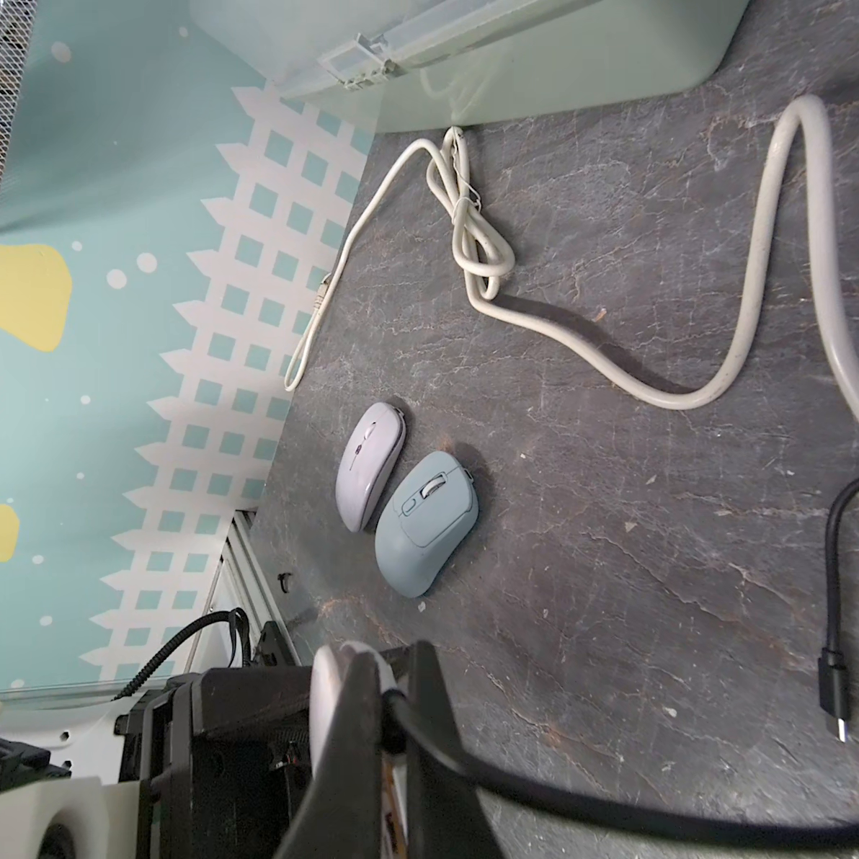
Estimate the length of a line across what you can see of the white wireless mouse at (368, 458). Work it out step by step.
Real span ≈ 10.6 cm
Edges: (341, 518), (392, 406)
Span in the image = √((392 - 341)² + (518 - 406)²) = 123 px
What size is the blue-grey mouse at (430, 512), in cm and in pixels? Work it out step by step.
Real span ≈ 9.5 cm
Edges: (385, 577), (462, 467)
Span in the image = √((462 - 385)² + (577 - 467)²) = 134 px
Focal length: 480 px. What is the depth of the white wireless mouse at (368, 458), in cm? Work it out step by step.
Distance from the camera = focal length × real span / span in the image = 480 × 10.6 / 123 = 41.4 cm
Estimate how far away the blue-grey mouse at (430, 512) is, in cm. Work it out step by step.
Distance from the camera = focal length × real span / span in the image = 480 × 9.5 / 134 = 34.0 cm
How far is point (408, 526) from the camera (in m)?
0.333
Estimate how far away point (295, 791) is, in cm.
18.2
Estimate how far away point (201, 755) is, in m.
0.165
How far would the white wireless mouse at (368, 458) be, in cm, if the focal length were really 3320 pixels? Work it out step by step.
Distance from the camera = focal length × real span / span in the image = 3320 × 10.6 / 123 = 286.1 cm
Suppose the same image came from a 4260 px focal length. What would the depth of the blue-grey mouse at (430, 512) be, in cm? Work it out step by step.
Distance from the camera = focal length × real span / span in the image = 4260 × 9.5 / 134 = 302.0 cm
